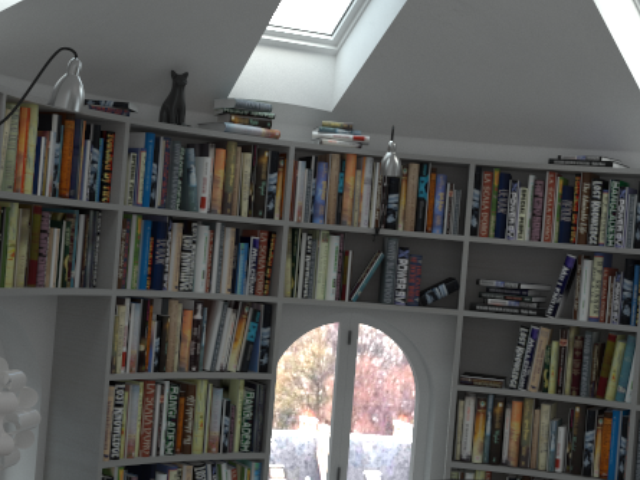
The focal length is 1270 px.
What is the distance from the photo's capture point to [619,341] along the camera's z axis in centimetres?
630

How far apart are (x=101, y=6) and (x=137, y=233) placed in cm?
109

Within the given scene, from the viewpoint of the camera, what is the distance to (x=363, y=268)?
22.1 feet

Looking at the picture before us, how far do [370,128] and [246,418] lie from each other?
166cm

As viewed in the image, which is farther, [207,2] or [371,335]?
[371,335]

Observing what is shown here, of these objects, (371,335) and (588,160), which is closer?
(588,160)

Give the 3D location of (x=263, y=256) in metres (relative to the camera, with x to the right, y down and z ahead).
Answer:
(-0.28, 0.08, 6.31)

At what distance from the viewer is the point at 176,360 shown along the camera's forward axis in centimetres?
606

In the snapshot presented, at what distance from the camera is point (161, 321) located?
19.6 feet

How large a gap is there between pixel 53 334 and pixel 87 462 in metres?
0.61

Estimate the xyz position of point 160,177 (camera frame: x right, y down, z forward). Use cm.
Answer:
(-74, -29, 594)

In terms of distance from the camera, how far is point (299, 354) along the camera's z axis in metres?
32.9

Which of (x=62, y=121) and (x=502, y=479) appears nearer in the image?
(x=62, y=121)

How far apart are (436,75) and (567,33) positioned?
28.3 inches

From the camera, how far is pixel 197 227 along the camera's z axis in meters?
6.17

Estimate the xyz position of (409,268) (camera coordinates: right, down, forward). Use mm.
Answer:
(455, 143, 6474)

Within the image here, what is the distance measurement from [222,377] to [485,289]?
1.52m

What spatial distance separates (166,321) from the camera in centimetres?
597

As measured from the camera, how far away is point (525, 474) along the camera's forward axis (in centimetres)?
636

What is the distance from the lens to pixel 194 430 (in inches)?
241

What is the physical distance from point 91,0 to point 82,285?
1245 mm

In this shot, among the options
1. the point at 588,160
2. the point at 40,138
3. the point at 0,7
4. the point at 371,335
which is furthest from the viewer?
the point at 371,335

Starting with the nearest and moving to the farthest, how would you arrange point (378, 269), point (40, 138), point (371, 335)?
point (40, 138), point (378, 269), point (371, 335)
